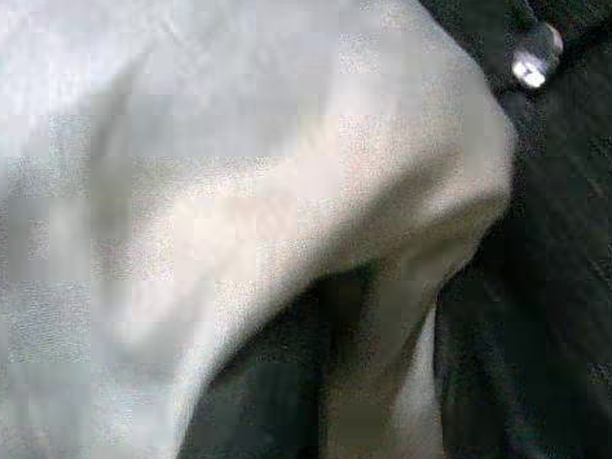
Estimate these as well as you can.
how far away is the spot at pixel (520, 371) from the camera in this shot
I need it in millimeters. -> 62
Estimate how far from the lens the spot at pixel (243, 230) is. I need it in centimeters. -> 7.5
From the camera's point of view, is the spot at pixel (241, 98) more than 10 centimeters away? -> no
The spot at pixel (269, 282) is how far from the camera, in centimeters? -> 7.1
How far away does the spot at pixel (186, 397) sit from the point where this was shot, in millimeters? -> 70
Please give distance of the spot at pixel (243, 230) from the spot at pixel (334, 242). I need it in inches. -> 0.5
